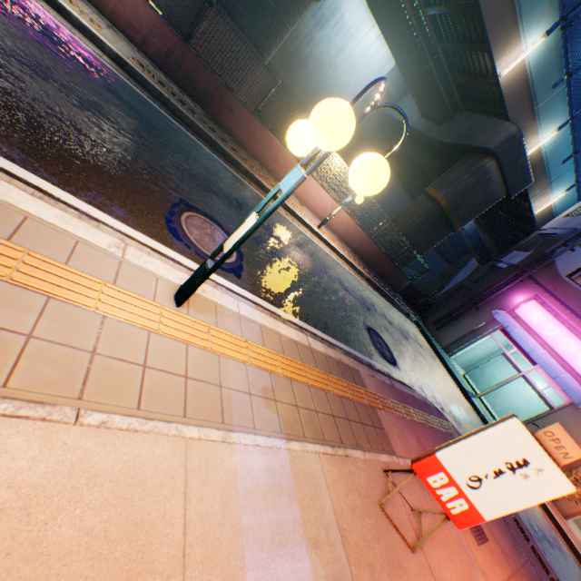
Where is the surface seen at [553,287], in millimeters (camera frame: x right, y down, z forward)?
(13061, -158, 14438)

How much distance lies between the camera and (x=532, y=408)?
15578 millimetres

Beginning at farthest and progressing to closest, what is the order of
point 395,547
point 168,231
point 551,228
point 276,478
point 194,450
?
point 551,228
point 168,231
point 395,547
point 276,478
point 194,450

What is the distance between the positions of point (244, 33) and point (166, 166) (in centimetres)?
743

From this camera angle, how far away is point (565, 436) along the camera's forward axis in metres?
2.73

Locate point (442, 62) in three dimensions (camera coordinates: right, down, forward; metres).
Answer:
(7.61, -11.43, 14.54)

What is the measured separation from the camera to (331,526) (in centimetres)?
250

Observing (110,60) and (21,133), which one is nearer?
(21,133)

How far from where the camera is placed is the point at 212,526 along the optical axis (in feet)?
5.91

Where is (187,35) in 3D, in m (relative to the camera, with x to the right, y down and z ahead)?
(-2.77, -6.85, 7.81)

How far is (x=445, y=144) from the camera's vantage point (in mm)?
16500

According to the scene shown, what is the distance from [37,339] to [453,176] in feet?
60.6

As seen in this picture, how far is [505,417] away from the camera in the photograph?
9.49 feet

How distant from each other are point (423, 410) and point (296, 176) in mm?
6390

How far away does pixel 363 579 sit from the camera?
2.40 m

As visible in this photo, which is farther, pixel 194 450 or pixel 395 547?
pixel 395 547

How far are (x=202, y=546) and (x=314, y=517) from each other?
1.10 meters

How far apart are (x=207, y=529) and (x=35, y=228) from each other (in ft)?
7.94

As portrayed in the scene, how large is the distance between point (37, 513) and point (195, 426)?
945mm

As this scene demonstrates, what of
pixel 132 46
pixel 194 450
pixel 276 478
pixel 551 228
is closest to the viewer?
pixel 194 450

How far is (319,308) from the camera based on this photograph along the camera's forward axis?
20.9ft

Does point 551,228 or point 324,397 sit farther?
point 551,228

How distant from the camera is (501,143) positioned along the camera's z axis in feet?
46.4
